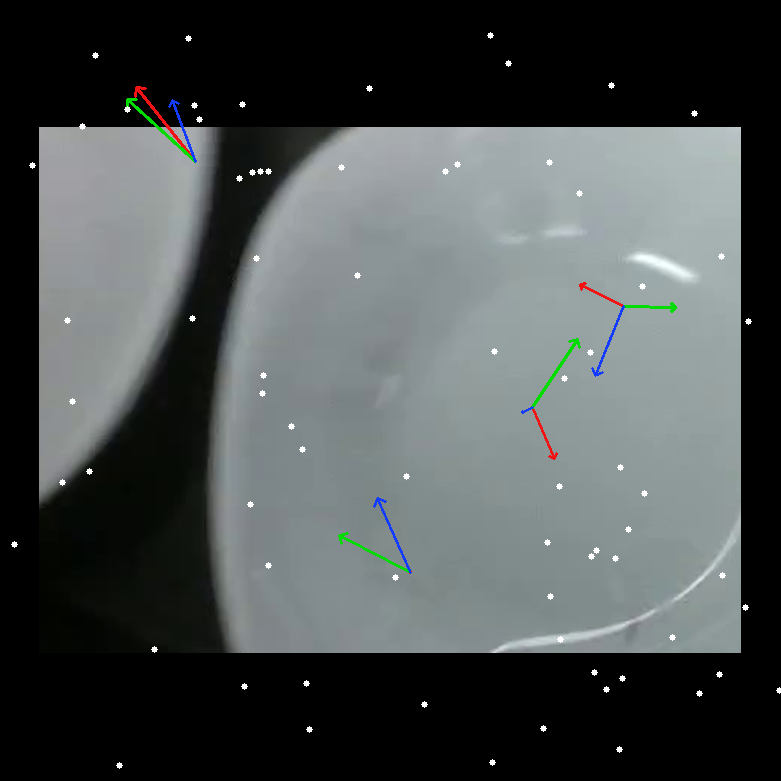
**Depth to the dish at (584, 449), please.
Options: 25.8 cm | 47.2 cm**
25.8 cm

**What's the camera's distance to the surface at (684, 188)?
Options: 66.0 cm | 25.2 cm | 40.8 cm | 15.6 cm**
25.2 cm

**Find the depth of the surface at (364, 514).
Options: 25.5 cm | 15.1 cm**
25.5 cm

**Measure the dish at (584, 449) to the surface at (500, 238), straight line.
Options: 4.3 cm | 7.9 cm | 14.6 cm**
4.3 cm

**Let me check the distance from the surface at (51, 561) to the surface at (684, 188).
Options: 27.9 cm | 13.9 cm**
13.9 cm

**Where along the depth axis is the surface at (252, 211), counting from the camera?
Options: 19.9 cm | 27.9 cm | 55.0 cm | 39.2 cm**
27.9 cm

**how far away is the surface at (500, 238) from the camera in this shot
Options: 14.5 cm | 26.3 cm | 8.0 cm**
26.3 cm

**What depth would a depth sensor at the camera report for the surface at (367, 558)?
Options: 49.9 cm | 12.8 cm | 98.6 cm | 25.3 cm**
25.3 cm

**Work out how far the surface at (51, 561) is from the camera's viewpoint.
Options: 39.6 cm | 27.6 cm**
27.6 cm

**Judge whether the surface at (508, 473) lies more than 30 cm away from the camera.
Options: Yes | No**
No

